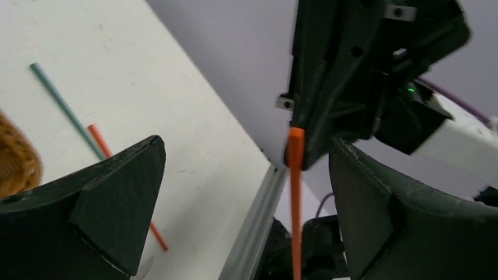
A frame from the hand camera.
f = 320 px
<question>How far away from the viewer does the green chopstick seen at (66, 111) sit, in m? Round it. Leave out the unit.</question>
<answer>0.40</answer>
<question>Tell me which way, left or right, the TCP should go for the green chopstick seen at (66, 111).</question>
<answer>left</answer>
